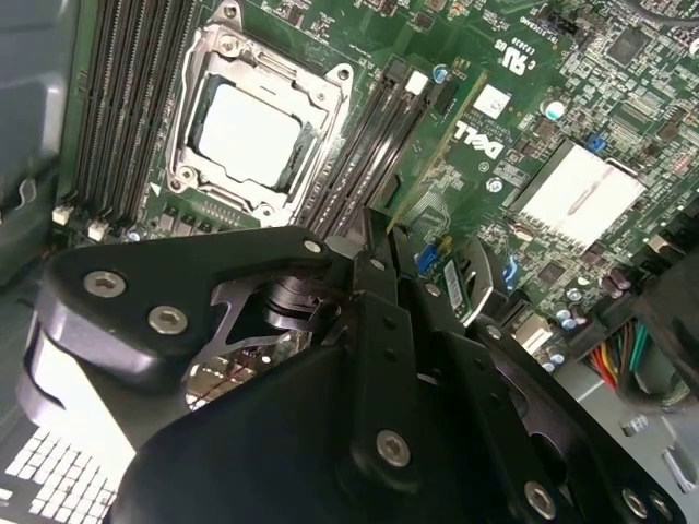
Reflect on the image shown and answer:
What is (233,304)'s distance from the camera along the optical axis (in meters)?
0.099

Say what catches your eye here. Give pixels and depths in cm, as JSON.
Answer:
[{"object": "socket", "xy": [258, 126], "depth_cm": 20.8}]

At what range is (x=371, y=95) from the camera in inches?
7.92

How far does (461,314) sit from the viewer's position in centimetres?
18.2

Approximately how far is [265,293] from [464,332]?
0.176ft

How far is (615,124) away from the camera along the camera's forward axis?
0.201m

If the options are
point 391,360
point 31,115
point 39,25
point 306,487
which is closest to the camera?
point 306,487

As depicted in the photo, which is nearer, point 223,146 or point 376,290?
point 376,290

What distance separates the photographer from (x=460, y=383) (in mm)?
88

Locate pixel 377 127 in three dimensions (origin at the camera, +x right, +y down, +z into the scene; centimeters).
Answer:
(1.4, -6.4, 20.9)

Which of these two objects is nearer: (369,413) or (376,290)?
(369,413)

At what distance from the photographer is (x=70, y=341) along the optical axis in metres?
0.068

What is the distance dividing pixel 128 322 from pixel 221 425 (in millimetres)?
22

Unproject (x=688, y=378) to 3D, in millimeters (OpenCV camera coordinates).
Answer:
(146, 51, 184)

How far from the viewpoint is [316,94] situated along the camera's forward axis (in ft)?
0.658

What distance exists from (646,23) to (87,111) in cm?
25.8

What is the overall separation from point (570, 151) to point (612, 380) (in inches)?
4.96

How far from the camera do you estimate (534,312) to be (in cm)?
26.4
